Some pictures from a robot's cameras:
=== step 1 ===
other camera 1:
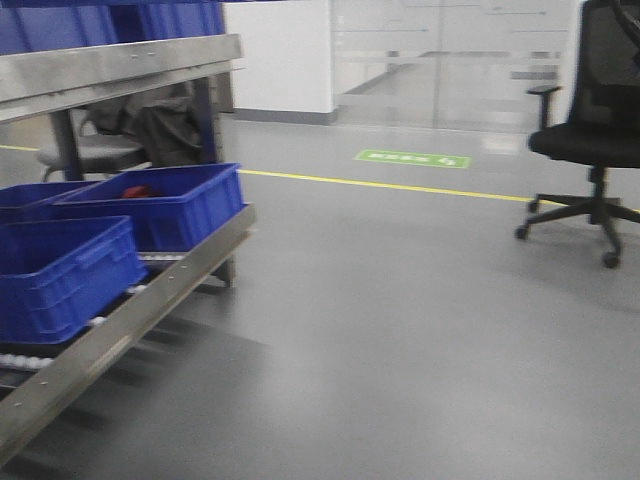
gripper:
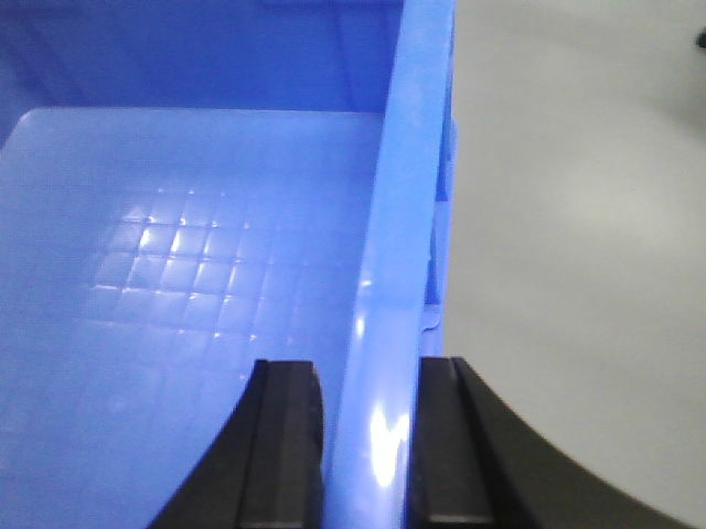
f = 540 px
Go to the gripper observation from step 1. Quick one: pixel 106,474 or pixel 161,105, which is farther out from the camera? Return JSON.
{"answer": "pixel 161,105"}
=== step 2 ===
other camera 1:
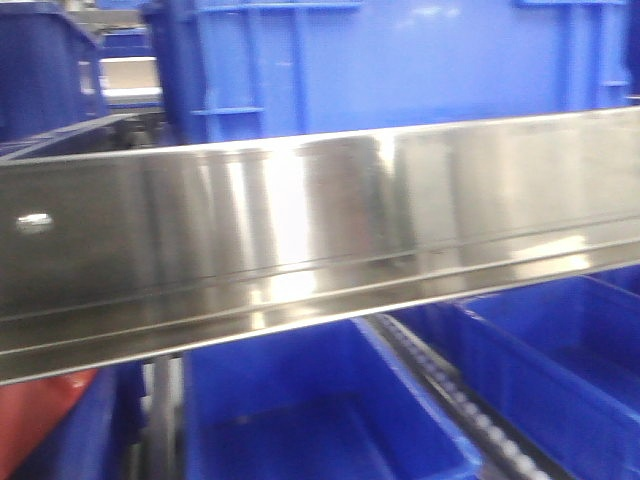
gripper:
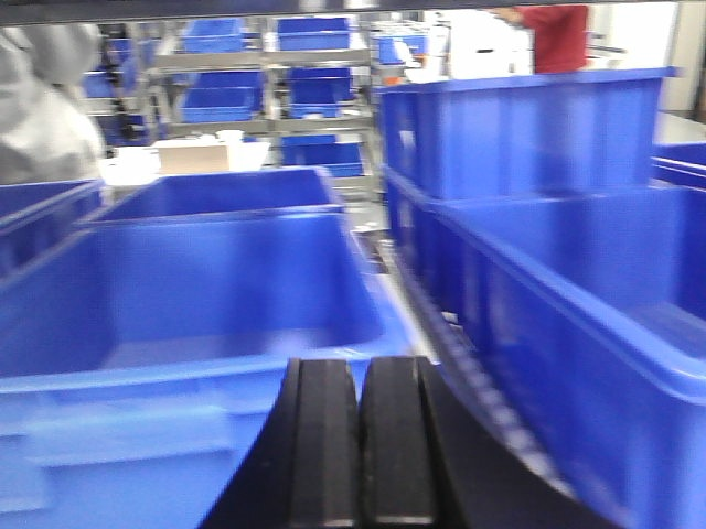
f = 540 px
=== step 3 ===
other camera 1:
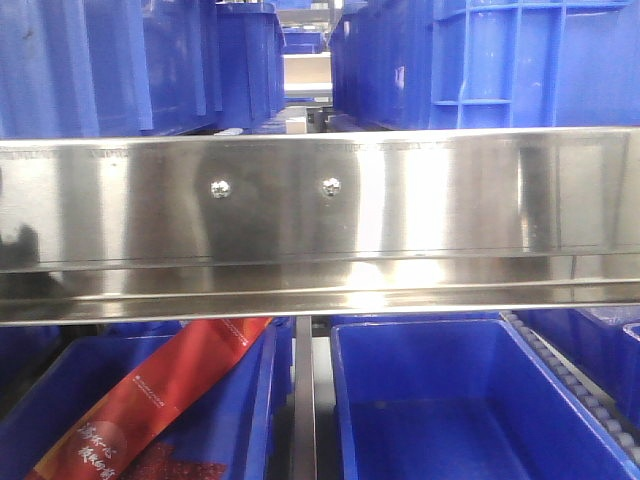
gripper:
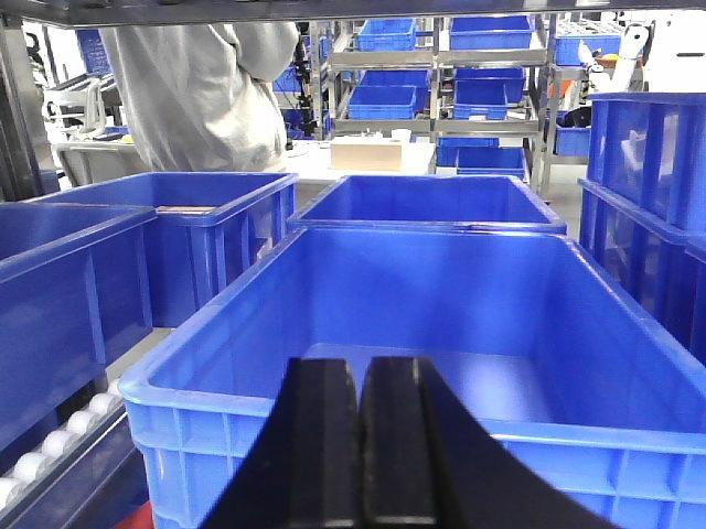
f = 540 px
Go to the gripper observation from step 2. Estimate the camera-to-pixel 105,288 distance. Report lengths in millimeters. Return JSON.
{"answer_mm": 669}
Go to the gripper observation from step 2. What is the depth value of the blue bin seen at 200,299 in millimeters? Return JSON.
{"answer_mm": 704}
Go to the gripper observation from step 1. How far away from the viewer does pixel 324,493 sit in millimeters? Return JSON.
{"answer_mm": 102}
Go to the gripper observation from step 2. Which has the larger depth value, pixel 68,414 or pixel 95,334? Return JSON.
{"answer": "pixel 95,334"}
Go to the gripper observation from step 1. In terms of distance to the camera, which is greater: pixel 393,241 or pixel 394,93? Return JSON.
{"answer": "pixel 394,93"}
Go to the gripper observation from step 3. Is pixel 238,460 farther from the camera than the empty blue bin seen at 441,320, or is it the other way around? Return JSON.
{"answer": "empty blue bin seen at 441,320"}
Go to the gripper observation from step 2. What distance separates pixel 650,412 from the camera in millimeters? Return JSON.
{"answer_mm": 318}
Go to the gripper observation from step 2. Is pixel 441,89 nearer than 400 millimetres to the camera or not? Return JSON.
{"answer": false}
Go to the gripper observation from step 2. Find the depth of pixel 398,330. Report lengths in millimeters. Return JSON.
{"answer_mm": 354}
